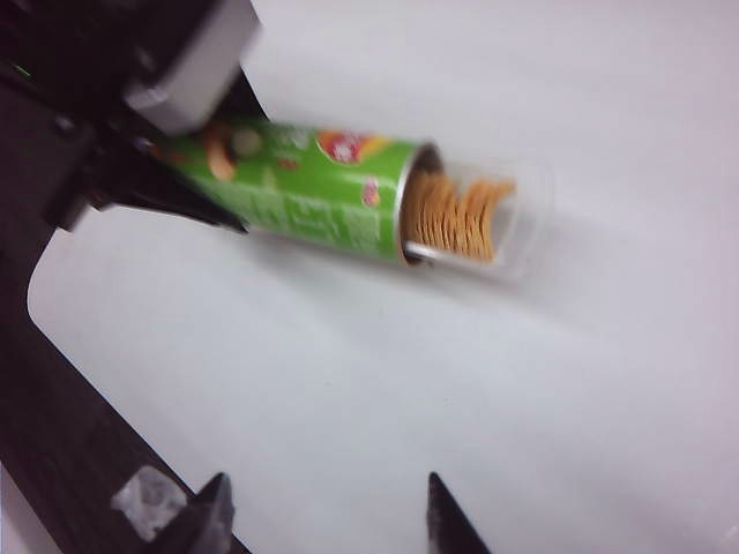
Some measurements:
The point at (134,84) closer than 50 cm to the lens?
yes
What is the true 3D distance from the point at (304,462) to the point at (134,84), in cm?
24.4 cm
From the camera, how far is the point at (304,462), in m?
0.346 m
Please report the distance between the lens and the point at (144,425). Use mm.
419 mm
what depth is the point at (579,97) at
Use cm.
33.7 cm
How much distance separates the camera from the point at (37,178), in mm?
1821 mm
